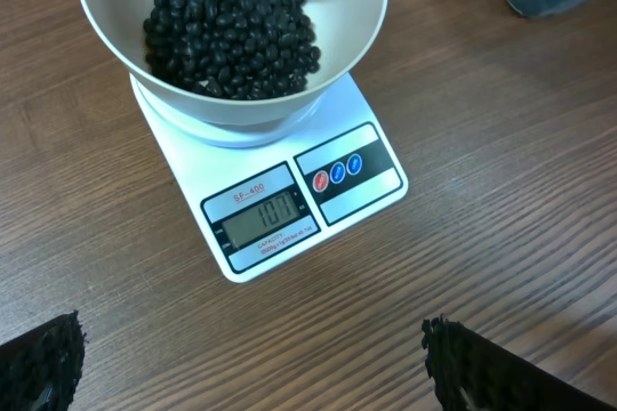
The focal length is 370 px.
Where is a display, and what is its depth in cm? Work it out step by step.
Pixel: (261, 218)
Edges: (229, 236), (292, 202)
Apparent span = sqrt((292 - 229)**2 + (236 - 202)**2) = 72 px
True span ~ 4.9 cm
Distance from the camera = focal length * true span / apparent span = 370 * 4.9 / 72 = 25.2 cm
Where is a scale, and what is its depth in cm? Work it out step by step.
Pixel: (277, 194)
Edges: (180, 184), (360, 93)
Apparent span = sqrt((360 - 180)**2 + (184 - 93)**2) = 202 px
True span ~ 14.9 cm
Distance from the camera = focal length * true span / apparent span = 370 * 14.9 / 202 = 27.3 cm
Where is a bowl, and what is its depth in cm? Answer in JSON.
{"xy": [345, 18], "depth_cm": 23.9}
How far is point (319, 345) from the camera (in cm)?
25.7
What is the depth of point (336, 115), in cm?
27.1
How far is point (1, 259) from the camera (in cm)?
24.6
